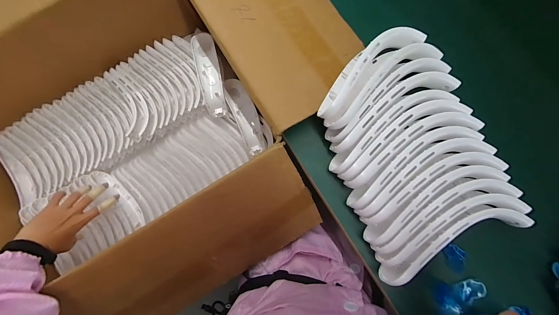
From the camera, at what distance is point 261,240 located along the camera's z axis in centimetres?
45.5

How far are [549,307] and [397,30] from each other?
0.43 m

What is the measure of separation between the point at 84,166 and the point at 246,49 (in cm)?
47.9

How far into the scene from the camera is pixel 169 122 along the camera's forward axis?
572mm

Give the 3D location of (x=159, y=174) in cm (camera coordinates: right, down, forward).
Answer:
(-28.6, 4.0, 58.9)

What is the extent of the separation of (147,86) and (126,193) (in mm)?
255

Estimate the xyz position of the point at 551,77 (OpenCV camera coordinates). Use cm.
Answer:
(72.6, -21.4, 65.9)

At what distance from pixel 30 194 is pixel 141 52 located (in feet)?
1.37

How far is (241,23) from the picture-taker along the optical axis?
1.278 ft

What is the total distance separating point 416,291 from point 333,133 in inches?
9.94

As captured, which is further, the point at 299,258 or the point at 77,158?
the point at 77,158

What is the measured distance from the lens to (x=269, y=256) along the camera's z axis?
47.5 centimetres

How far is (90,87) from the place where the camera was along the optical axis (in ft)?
1.92

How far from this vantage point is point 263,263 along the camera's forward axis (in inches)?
18.80

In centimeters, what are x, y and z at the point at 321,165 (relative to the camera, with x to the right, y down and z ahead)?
(6.7, 1.2, 39.2)

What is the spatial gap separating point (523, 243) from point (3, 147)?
1020 mm

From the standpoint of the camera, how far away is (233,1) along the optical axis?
0.40 meters

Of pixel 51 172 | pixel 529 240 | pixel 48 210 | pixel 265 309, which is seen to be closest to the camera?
pixel 265 309

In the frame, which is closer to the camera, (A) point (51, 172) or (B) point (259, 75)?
(B) point (259, 75)

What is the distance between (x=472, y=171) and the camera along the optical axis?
13.22 inches

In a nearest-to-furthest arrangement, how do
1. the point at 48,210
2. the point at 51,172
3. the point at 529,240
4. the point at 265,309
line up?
the point at 265,309
the point at 529,240
the point at 48,210
the point at 51,172

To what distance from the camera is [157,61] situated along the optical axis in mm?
575

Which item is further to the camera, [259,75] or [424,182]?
[259,75]
